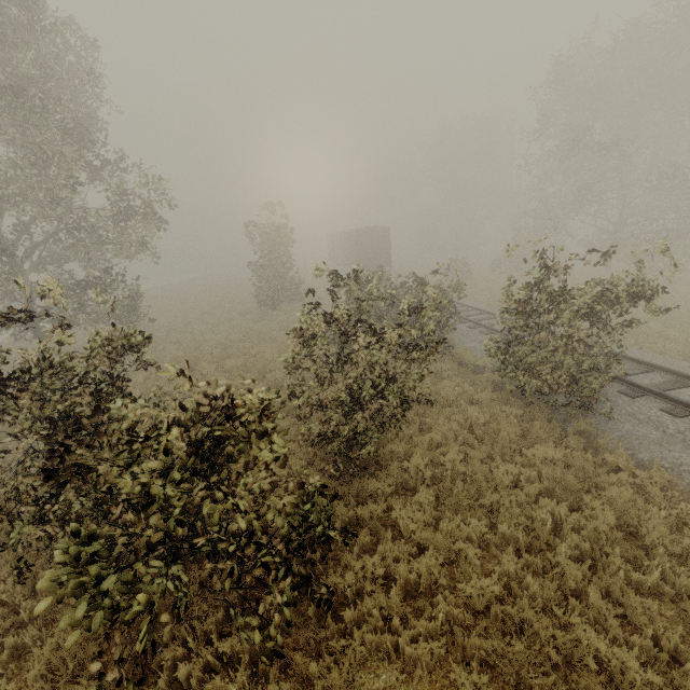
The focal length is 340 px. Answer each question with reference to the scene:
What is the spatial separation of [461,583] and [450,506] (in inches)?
49.1

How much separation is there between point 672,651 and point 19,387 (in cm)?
898

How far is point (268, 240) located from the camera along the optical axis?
24312 millimetres

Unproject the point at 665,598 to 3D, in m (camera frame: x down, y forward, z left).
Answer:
(3.53, 4.80, -4.46)

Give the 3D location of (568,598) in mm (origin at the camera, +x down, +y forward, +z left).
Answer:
(3611, 4906, -3181)

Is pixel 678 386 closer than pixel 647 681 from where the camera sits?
No

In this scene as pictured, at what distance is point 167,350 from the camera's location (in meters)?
17.3

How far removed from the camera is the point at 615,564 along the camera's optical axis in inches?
200

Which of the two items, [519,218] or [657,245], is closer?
[657,245]

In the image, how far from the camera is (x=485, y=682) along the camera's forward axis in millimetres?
3848

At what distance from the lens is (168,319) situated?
2477 cm

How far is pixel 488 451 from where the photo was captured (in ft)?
25.7

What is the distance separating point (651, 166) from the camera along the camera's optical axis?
2652 cm

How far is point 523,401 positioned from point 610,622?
211 inches

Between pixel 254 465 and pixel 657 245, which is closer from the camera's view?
pixel 254 465

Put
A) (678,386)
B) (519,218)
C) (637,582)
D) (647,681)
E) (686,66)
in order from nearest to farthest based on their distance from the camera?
(647,681) → (637,582) → (678,386) → (686,66) → (519,218)

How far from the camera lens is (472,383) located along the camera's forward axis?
11320 millimetres

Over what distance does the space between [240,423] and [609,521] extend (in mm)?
5819

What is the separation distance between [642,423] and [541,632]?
240 inches

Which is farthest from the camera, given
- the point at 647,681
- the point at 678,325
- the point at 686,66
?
the point at 686,66

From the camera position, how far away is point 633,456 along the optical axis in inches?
278
